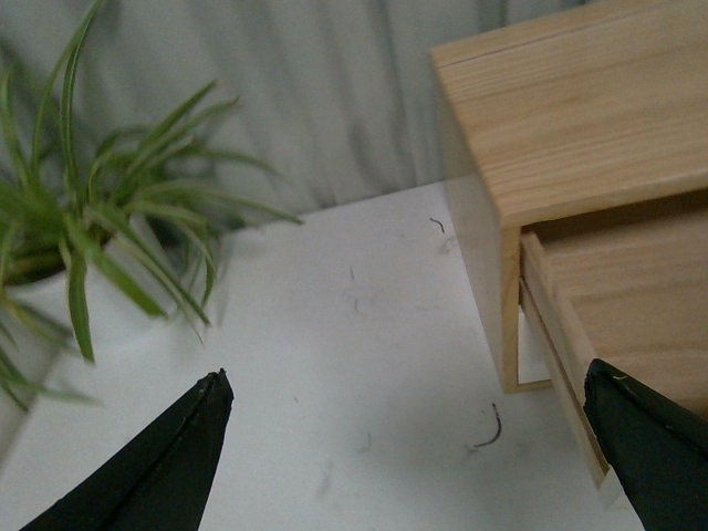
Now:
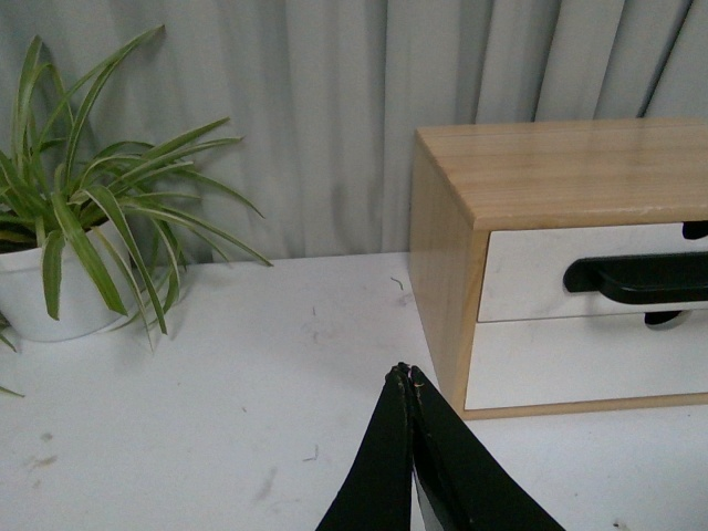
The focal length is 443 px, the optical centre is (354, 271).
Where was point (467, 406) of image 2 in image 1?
[520, 381]
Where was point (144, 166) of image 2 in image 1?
[146, 153]
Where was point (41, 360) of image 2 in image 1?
[108, 362]
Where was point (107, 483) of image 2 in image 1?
hidden
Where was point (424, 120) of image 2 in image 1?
[441, 28]
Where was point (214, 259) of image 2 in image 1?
[245, 223]
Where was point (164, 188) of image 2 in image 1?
[175, 168]
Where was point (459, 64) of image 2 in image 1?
out of view
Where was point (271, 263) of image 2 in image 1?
[302, 220]
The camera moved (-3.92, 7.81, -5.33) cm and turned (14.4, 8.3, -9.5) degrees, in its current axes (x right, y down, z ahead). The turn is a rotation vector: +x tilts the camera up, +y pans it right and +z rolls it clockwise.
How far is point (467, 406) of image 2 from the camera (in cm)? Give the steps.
Match in image 1: (520, 381)
Lens distortion: small
With the camera's turn undone = (520, 381) rotated by (-14.4, -8.3, 9.5) degrees = (433, 525)
Disparity in y = 525 − 406 = 119 px
Pixels from centre = 525 − 271 = 254 px
Depth = (focal length × move down − pixels from centre × move ahead) ÷ disparity = (443 × 7.81 − 254 × (-5.33)) ÷ 119 = (3459.83 − (-1353.82)) ÷ 119 = 4813.65 ÷ 119 = 40.5 cm
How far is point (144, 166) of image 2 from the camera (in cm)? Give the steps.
Match in image 1: (146, 153)
Lens distortion: small
With the camera's turn undone = (146, 153) rotated by (-14.4, -8.3, 9.5) degrees = (88, 223)
Disparity in y = 223 − 166 = 57 px
Pixels from centre = 223 − 271 = -48 px
Depth = (focal length × move down − pixels from centre × move ahead) ÷ disparity = (443 × 7.81 − (-48) × (-5.33)) ÷ 57 = (3459.83 − 255.84) ÷ 57 = 3203.99 ÷ 57 = 56.2 cm
